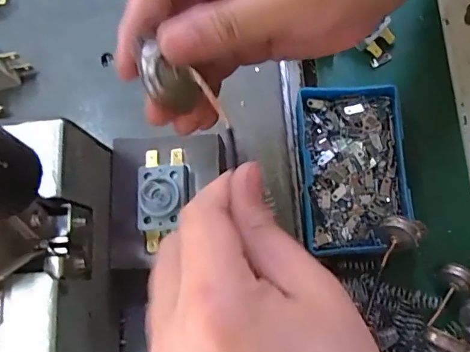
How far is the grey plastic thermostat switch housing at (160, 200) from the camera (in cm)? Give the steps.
Edges: (155, 149), (155, 253)
Actual size ≈ 6.1 cm
Size in the image = 253 − 149 = 104 px
Focal length ≈ 440 px
Distance = focal length × actual size ÷ size in the image = 440 × 6.1 ÷ 104 = 25.8 cm
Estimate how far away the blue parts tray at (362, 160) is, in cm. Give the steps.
Edges: (352, 87), (363, 254)
Actual size ≈ 11.6 cm
Size in the image = √((363 − 352)² + (254 − 87)²) = 167 px
Distance = focal length × actual size ÷ size in the image = 440 × 11.6 ÷ 167 = 30.6 cm
